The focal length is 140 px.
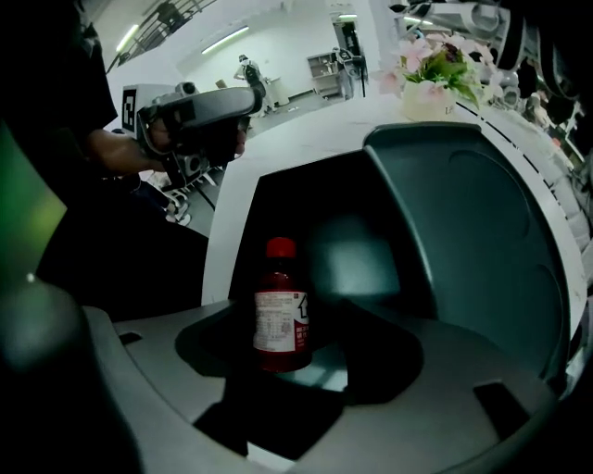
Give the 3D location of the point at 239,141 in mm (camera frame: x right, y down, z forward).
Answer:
(-69, -110, 140)

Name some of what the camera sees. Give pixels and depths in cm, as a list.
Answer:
- bottle (281, 310): 7.8 cm

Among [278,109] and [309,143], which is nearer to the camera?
[309,143]

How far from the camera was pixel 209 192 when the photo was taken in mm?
1787

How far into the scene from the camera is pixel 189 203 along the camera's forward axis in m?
2.035

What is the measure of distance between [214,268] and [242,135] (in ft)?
0.618

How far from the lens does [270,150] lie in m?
0.291

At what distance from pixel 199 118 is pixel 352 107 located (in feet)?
1.226

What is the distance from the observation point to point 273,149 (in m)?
0.289

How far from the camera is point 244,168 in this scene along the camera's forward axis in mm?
291

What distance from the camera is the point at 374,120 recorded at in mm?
227

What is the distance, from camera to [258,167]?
274mm

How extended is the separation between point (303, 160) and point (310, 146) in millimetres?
45

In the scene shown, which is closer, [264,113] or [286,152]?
[286,152]

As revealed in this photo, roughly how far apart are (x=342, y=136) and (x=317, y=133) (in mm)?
61

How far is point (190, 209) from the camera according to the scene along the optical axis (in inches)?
75.68

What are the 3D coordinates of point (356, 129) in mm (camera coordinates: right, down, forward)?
(117, -213, 233)
